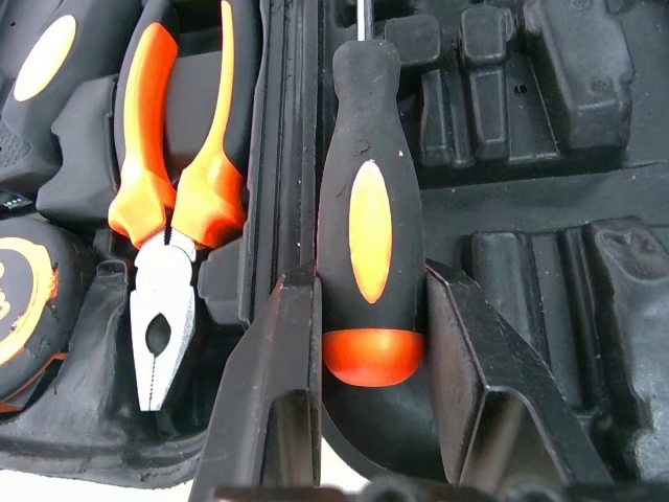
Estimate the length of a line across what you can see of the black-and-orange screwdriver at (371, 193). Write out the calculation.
Real span ~ 2.1 cm
Opposite edges: (320, 193), (418, 193)
Span in the image = 418 - 320 = 98 px
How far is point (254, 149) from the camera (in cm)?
12.1
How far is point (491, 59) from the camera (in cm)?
11.8
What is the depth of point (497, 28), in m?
0.120
